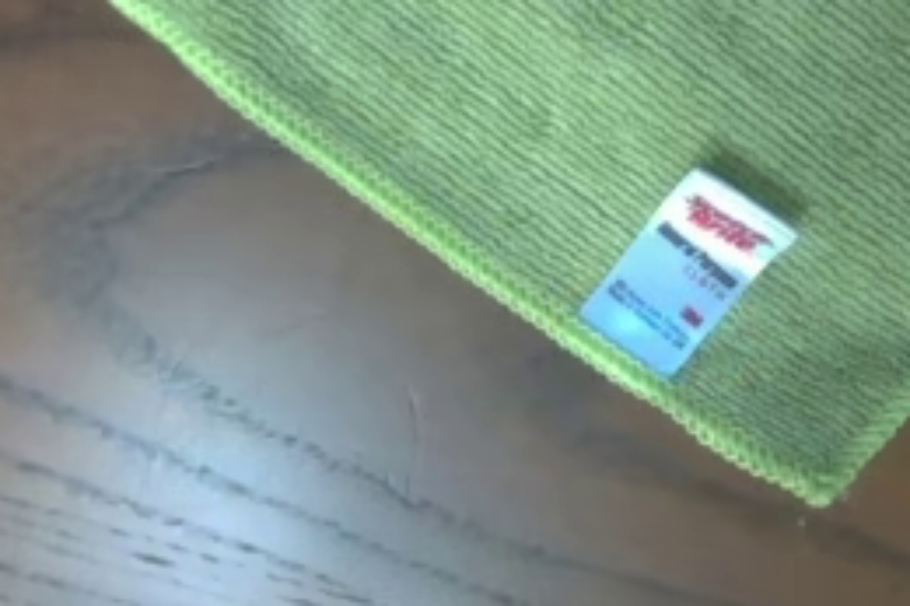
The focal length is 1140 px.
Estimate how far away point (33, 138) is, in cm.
21.6
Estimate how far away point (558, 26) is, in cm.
19.9
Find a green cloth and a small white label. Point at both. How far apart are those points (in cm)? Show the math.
Green cloth: pixel (530, 15), depth ≈ 19.9 cm
Small white label: pixel (708, 243), depth ≈ 20.4 cm
Gap in the image plane ≈ 5.1 cm
Depth gap = 20.4 - 19.9 = 0.5 cm
Total distance = sqrt(gap in the image plane^2 + depth gap^2) = sqrt(5.1^2 + 0.5^2) = 5.1 cm
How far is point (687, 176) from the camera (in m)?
0.202
